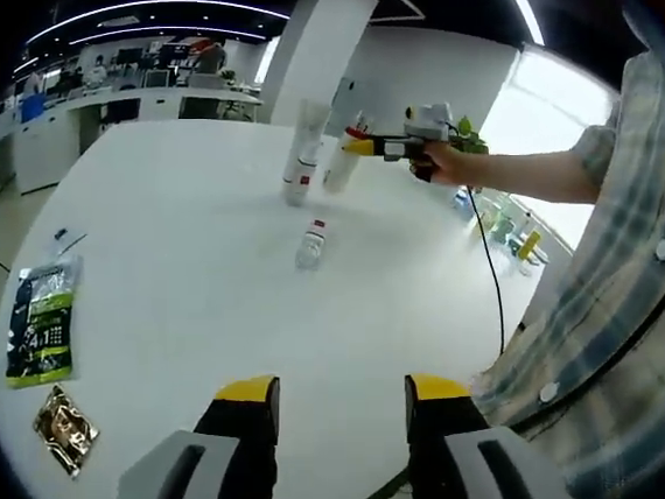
- Tell me how much more distant point (371,100) is than point (375,424).
- 269.7 centimetres
- closest to cam between point (260,162) and point (134,330)?
- Point (134,330)
- Find the distance between point (294,331) and the camera.
- 22.8 centimetres
